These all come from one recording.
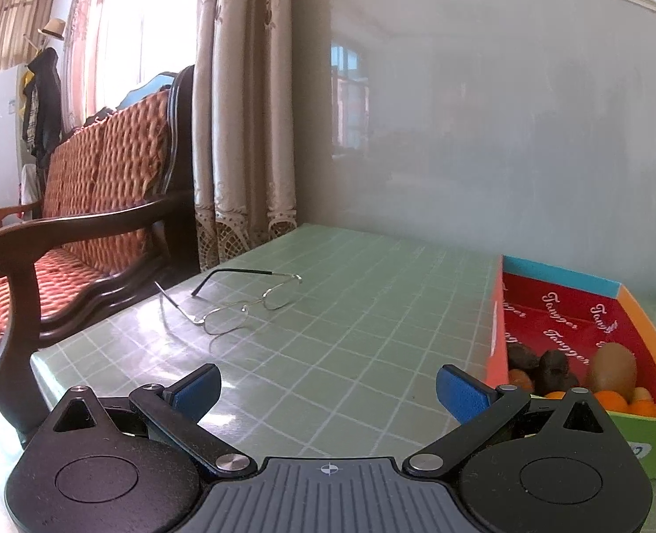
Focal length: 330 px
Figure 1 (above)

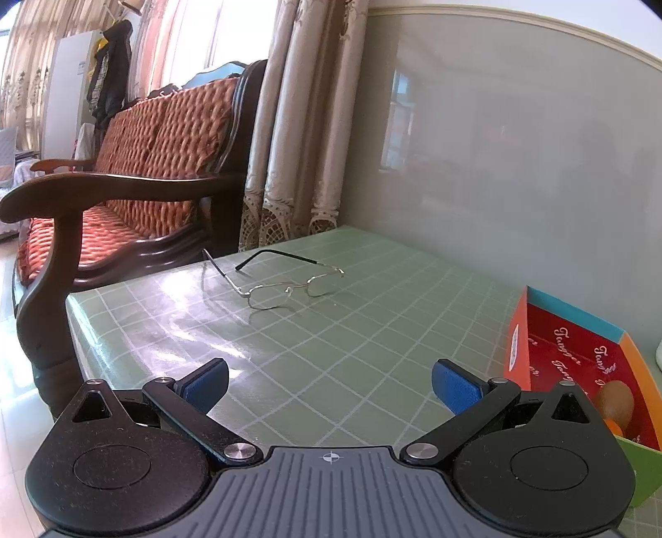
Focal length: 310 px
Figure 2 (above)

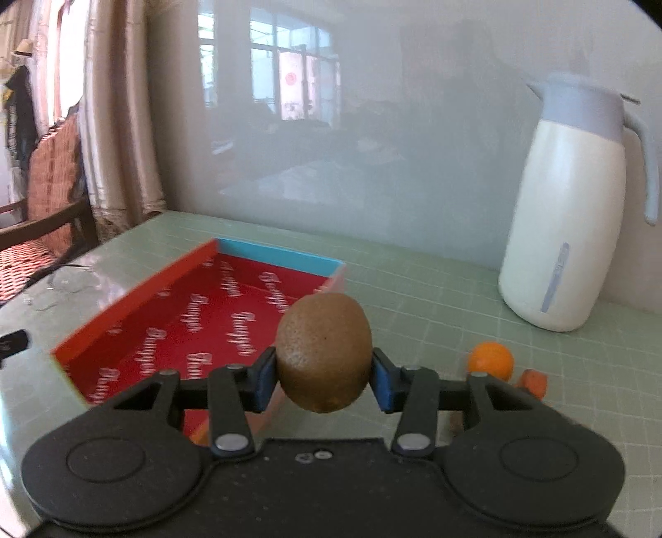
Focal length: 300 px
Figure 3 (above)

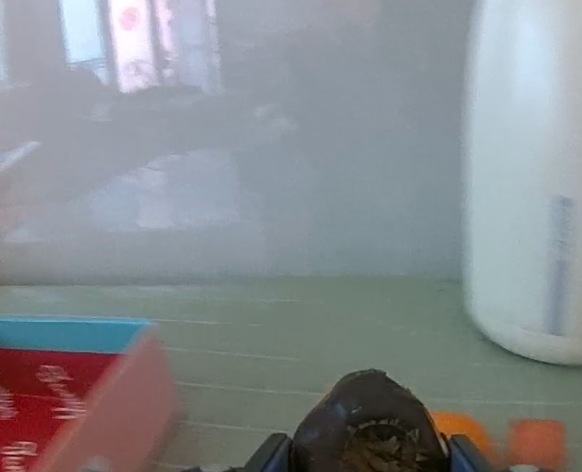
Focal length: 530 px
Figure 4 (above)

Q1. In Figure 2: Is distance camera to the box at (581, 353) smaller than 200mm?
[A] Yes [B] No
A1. B

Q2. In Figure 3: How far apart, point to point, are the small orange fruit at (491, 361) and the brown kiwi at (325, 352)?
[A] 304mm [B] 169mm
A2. B

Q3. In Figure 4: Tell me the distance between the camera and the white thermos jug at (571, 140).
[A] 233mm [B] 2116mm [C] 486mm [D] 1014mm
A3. A

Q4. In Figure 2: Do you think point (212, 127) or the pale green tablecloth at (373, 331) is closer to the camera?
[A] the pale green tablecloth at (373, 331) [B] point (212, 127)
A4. A

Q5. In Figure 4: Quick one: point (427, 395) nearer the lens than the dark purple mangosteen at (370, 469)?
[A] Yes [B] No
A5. B

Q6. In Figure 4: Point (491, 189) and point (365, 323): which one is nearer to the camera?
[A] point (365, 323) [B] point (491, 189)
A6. B

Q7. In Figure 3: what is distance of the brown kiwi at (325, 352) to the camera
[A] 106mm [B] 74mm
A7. A

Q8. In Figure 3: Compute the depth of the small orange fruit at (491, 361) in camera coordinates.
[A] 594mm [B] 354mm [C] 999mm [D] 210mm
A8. D

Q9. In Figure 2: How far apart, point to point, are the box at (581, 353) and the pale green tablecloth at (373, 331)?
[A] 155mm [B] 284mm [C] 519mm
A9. B

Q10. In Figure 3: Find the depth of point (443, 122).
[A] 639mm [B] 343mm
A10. B

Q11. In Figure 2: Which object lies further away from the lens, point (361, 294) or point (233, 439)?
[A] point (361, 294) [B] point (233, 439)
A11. A

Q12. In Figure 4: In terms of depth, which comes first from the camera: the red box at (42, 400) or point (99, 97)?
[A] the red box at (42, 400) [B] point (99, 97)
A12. A

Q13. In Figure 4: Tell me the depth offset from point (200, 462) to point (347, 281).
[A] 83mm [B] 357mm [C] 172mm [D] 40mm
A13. C

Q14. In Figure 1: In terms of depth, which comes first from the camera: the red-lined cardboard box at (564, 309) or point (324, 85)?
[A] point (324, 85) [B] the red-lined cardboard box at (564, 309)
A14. B

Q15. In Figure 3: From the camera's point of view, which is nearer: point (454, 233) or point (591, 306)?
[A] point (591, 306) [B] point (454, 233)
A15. A

